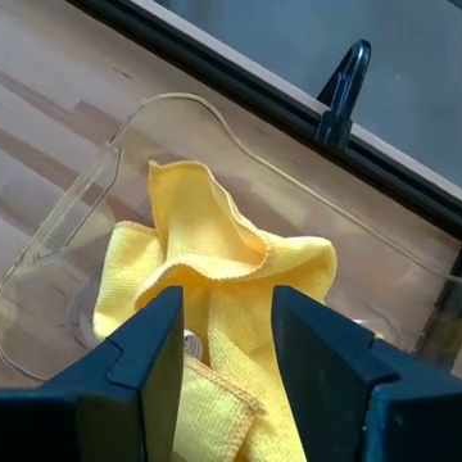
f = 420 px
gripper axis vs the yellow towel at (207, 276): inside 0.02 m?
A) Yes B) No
B)

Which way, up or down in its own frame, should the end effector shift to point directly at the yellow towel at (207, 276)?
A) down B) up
A)

